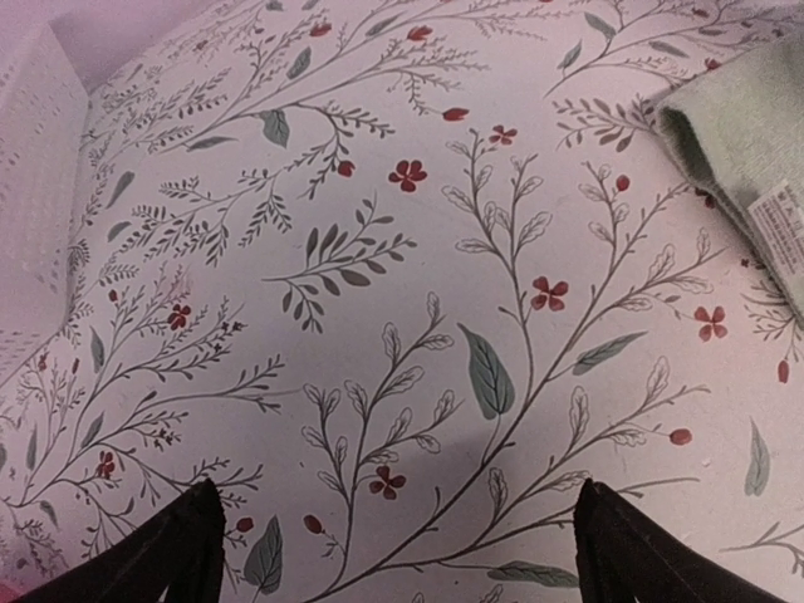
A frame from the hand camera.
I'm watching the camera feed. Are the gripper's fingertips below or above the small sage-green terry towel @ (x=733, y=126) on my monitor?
below
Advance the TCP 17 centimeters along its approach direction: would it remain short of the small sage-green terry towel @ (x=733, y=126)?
nope
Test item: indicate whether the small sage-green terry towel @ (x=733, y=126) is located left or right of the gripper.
right
